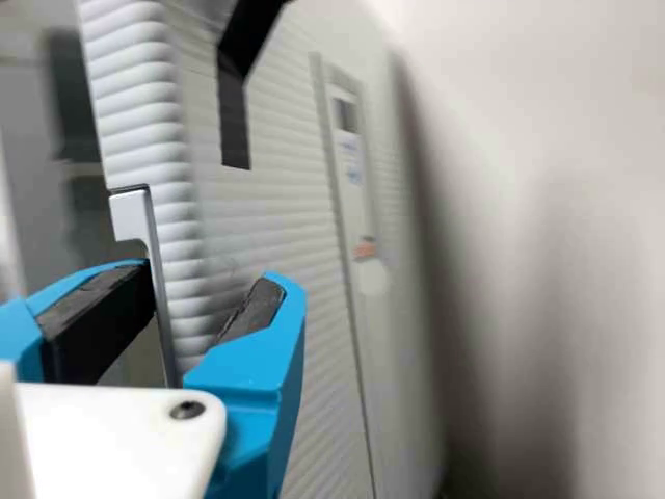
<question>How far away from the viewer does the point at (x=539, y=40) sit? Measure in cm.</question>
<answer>38.6 cm</answer>
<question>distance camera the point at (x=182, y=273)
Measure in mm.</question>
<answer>124 mm</answer>
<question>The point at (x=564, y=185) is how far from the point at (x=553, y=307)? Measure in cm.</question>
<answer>10.3 cm</answer>
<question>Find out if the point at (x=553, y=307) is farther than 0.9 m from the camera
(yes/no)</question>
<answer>no</answer>
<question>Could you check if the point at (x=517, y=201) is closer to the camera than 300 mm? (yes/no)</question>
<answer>no</answer>
